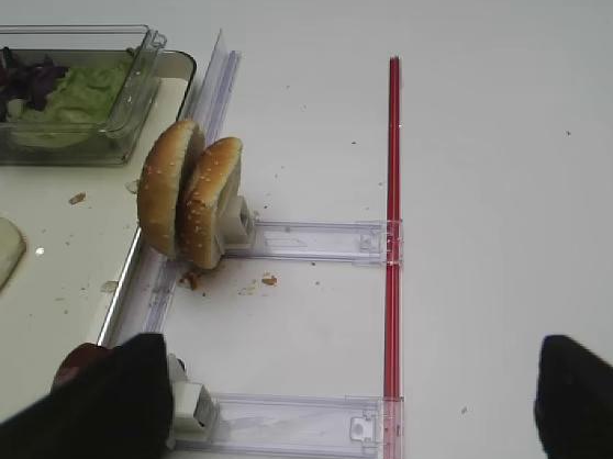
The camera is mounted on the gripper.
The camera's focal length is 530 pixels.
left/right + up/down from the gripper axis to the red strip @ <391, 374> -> 2.5 cm to the right, 14.1 cm down.
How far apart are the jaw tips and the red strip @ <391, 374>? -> Roughly 23.5 cm.
